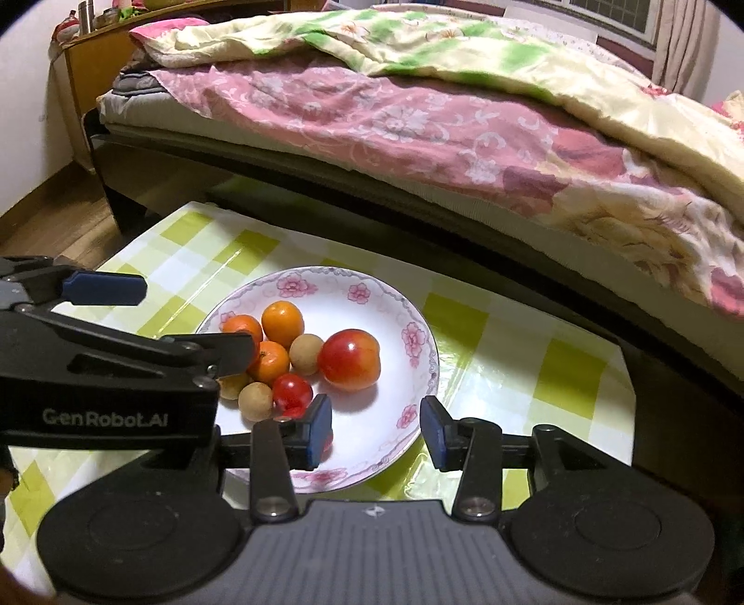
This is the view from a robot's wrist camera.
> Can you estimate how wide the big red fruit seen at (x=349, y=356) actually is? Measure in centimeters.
4.2cm, roughly.
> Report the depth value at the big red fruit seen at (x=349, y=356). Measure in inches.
The camera is 8.6in from the big red fruit seen at (x=349, y=356).
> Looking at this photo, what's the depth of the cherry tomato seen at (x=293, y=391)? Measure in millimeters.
The cherry tomato seen at (x=293, y=391) sits about 216mm away.
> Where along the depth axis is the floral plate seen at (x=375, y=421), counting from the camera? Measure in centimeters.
It's roughly 22.3cm from the lens.
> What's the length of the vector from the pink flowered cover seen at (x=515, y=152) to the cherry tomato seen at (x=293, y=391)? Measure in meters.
My estimate is 0.220m.
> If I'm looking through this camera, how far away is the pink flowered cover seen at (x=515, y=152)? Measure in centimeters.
Somewhere near 20.3cm.
